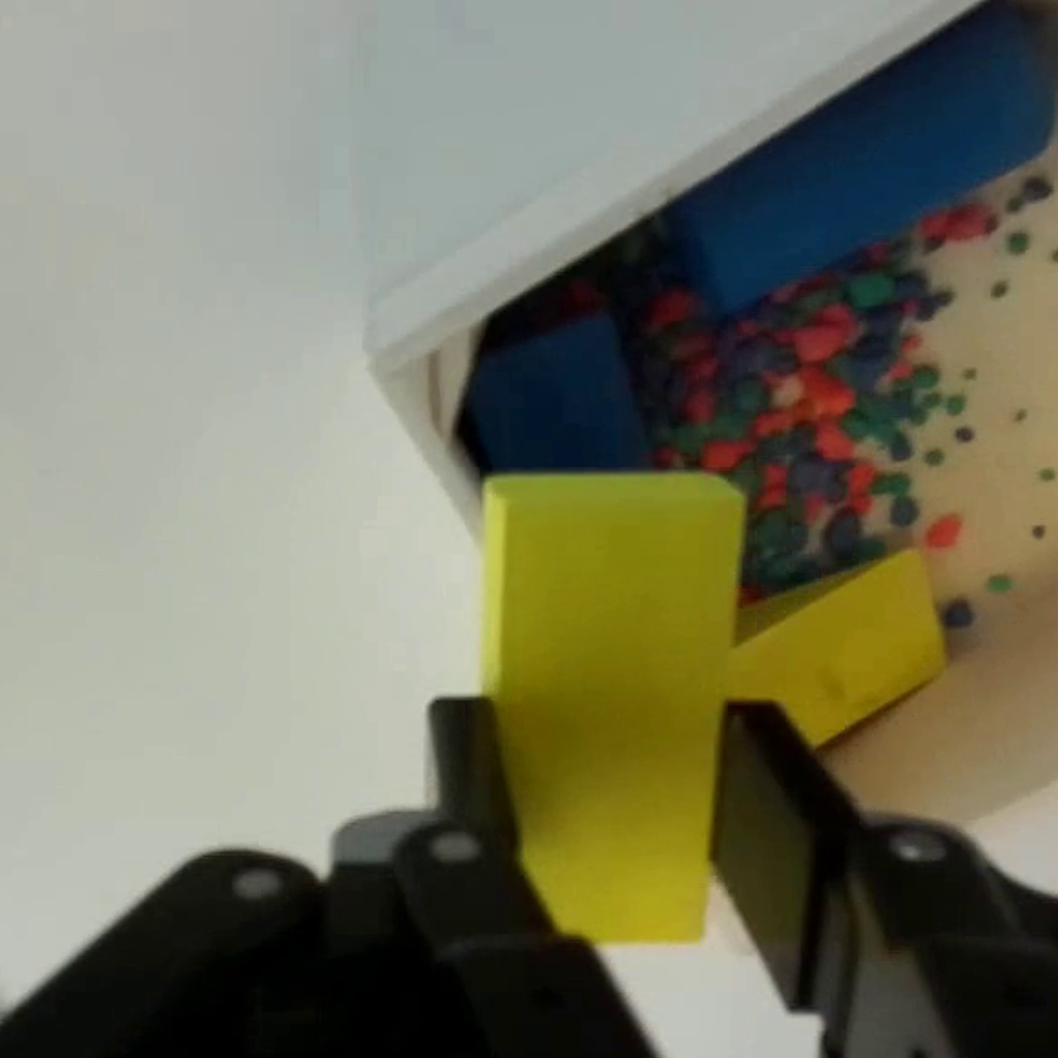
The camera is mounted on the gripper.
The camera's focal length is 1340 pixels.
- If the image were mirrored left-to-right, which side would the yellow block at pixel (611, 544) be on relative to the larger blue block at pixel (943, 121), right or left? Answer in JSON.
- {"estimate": "right"}
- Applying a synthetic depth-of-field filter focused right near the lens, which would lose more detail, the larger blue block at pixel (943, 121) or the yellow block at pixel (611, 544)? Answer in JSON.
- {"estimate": "the larger blue block"}
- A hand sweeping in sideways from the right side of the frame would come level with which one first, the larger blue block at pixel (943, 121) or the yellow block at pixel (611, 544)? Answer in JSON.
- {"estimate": "the larger blue block"}
